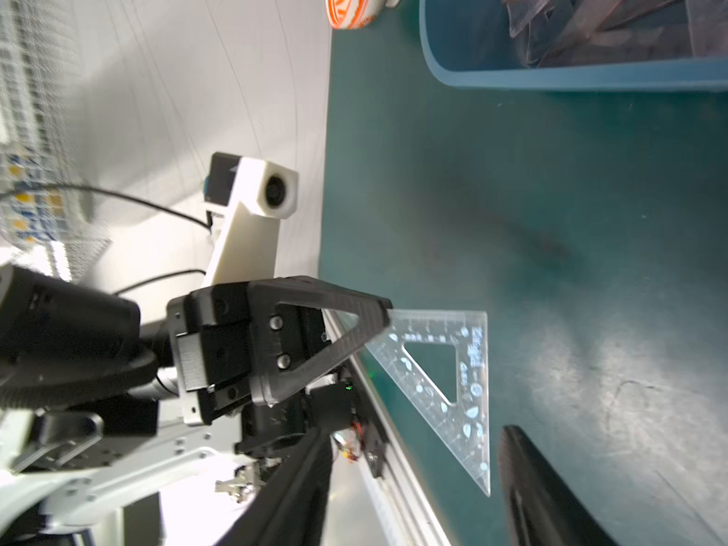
To be in line with the ruler at 472,384, the fingertips should slide one inch to the right.
The ruler at 472,384 sits six inches from the camera.
